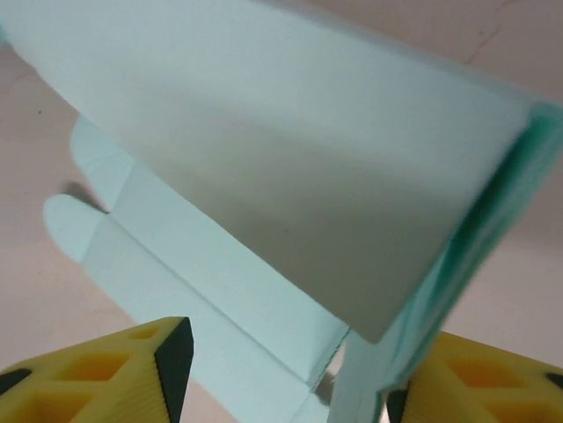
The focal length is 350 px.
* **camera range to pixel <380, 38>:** 5.9 inches.
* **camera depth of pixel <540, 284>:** 5.4 inches.
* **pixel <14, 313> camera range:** 8.9 inches.
